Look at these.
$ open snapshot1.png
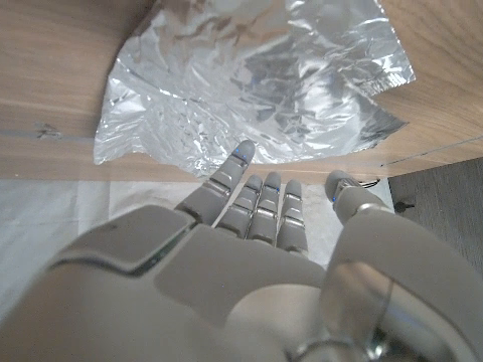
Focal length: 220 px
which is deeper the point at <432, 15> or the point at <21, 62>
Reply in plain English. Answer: Looking at the point at <432, 15> and the point at <21, 62>, the one further back is the point at <21, 62>.
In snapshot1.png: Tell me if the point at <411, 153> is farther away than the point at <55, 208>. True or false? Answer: False
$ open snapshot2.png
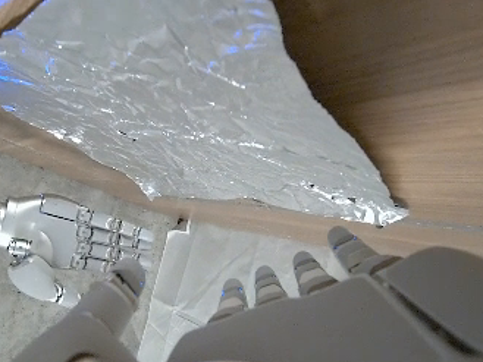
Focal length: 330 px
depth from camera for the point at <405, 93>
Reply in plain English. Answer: In this image, the depth of the point at <405, 93> is roughly 0.190m.
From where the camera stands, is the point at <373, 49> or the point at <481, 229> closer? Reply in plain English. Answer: Weighing the point at <373, 49> against the point at <481, 229> for camera distance, the nearer is the point at <373, 49>.
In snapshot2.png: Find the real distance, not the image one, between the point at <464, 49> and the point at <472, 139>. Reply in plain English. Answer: The distance of the point at <464, 49> from the point at <472, 139> is about 0.077m.
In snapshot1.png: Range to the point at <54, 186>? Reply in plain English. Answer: In camera coordinates, the point at <54, 186> has a depth of 0.518m.
